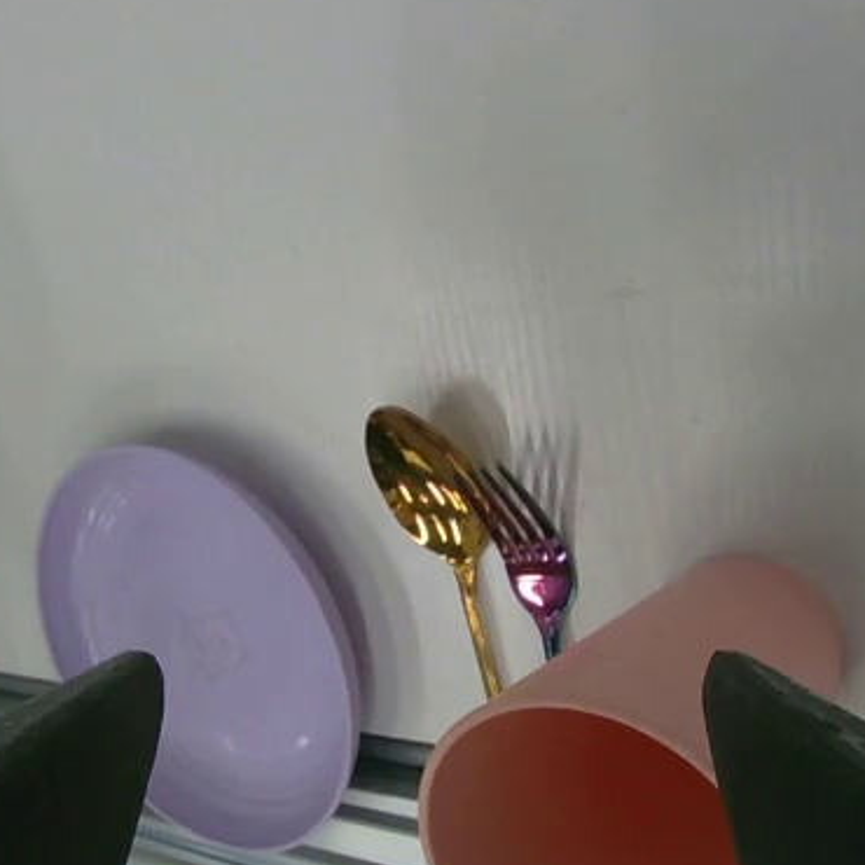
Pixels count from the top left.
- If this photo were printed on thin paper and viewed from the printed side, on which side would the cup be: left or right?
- right
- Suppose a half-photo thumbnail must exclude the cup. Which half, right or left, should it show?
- left
